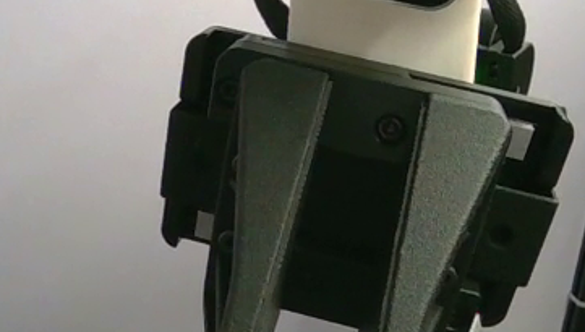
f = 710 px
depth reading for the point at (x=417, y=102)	16 cm
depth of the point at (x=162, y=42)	73 cm
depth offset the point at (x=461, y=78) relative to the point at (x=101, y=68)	-55 cm
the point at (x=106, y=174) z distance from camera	75 cm
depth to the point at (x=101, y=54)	73 cm
